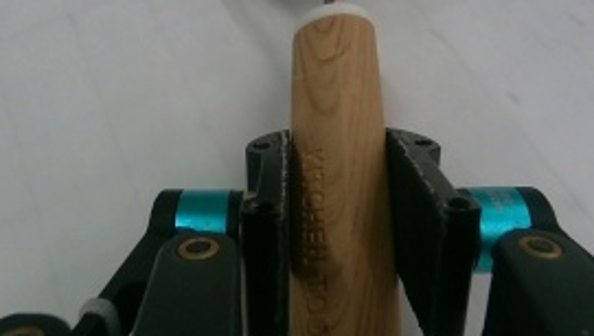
Q: Camera distance of the wooden handle at <336, 209>?
A: approx. 8.5 cm
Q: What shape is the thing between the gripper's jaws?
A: Long and roughly cylindrical.
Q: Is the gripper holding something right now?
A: Yes, it is.
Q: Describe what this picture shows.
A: A black robot gripper with teal parts is holding a wooden handle with lettering pressed into it, above a plain pale surface.
